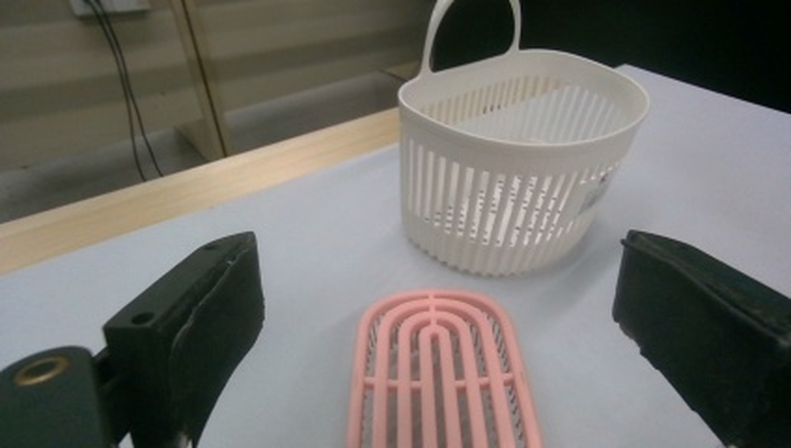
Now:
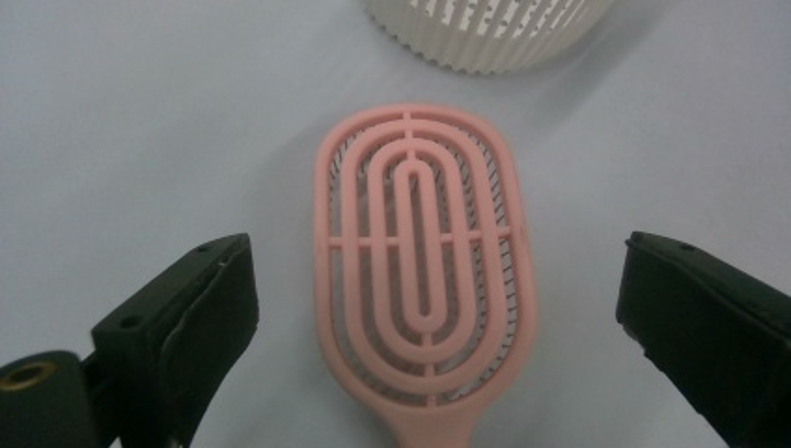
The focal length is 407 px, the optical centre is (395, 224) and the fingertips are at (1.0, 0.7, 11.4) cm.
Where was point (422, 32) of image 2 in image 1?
[444, 245]
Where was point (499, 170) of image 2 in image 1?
[502, 331]
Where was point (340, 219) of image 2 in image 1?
[374, 366]
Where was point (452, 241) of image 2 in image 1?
[465, 386]
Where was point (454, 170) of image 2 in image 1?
[466, 333]
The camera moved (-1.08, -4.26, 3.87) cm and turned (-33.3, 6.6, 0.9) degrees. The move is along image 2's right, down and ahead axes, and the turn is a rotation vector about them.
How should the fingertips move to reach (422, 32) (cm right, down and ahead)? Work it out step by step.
Match in image 1: (444, 245)
Lens distortion: small
With the camera's turn undone = (444, 245) rotated by (33.3, -6.6, -0.9) degrees = (398, -14)
Parallax in y = -14 - 32 = -46 px
Pixels from centre = -14 - 224 = -238 px
Depth = (focal length * move down - pixels from centre * move ahead) / parallax = (407 * (-4.26) - (-238) * 3.87) / (-46) = (-1733.82 - (-921.06)) / (-46) = -812.76 / (-46) = 17.7 cm
Right of the camera = (x - centre x) * depth / focal length = (422 - 395) * 17.7 / 407 = 1.2 cm
Down from the camera = (y - centre y) * depth / focal length = (32 - 224) * 17.7 / 407 = -8.3 cm
From the fingertips = (right, down, depth) - fingertips = (1.2, -8.3, 17.7) - (1.0, 0.7, 11.4) = (0.2, -9.0, 6.3) cm
Is that point where the fingertips would close? no
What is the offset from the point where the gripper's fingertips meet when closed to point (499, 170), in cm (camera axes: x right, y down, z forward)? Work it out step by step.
Match in image 1: (502, 331)
Lens distortion: small
With the camera's turn undone = (502, 331) rotated by (33.3, -6.6, -0.9) degrees = (453, 86)
Parallax in y = 86 - 170 = -84 px
Pixels from centre = 86 - 224 = -138 px
Depth = (focal length * move down - pixels from centre * move ahead) / parallax = (407 * (-4.26) - (-138) * 3.87) / (-84) = (-1733.82 - (-534.06)) / (-84) = -1199.76 / (-84) = 14.3 cm
Right of the camera = (x - centre x) * depth / focal length = (499 - 395) * 14.3 / 407 = 3.7 cm
Down from the camera = (y - centre y) * depth / focal length = (170 - 224) * 14.3 / 407 = -1.9 cm
From the fingertips = (right, down, depth) - fingertips = (3.7, -1.9, 14.3) - (1.0, 0.7, 11.4) = (2.7, -2.6, 2.9) cm
Is that point where the fingertips would close? no
